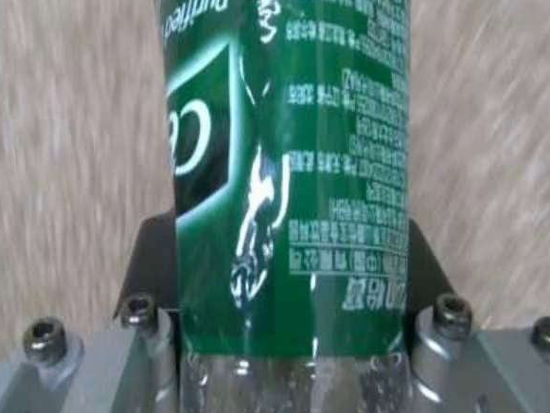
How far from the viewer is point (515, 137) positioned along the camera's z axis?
0.17m

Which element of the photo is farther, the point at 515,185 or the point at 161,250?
the point at 515,185

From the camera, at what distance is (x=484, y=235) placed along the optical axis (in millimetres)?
163

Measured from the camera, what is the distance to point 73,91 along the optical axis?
14.1 centimetres

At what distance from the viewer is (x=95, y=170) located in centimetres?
13.8

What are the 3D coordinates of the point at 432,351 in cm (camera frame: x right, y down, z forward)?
(3.1, 2.2, 9.4)

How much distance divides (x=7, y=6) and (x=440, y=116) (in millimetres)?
149

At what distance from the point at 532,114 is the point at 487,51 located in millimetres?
23

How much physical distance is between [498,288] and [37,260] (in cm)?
14.9

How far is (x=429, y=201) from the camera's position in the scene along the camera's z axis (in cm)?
16.2

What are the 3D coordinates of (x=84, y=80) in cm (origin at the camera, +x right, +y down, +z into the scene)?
(-6.1, -3.0, 14.3)

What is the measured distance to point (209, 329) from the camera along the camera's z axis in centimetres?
8.9

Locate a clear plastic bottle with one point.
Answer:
[286,162]

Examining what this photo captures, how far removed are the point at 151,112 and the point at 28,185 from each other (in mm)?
41

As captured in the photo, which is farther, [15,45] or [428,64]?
[428,64]

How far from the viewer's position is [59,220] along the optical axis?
134 millimetres

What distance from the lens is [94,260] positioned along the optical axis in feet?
0.44

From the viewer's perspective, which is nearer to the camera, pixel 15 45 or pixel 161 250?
pixel 161 250
